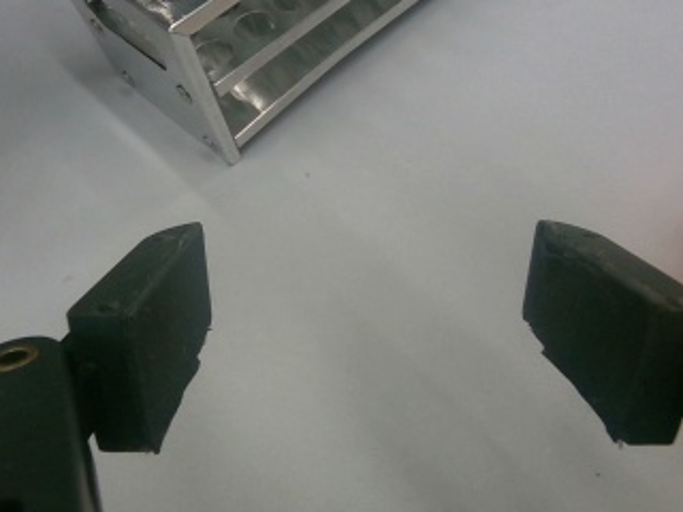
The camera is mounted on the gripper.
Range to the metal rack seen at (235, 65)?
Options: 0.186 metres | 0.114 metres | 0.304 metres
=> 0.186 metres
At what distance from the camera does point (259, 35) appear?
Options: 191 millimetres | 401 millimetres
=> 191 millimetres
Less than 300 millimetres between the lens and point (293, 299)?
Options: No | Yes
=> Yes
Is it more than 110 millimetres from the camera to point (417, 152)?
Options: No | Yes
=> Yes
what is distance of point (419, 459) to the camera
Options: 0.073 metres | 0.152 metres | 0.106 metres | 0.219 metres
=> 0.152 metres
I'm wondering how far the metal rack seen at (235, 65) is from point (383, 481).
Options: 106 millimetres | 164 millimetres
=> 164 millimetres
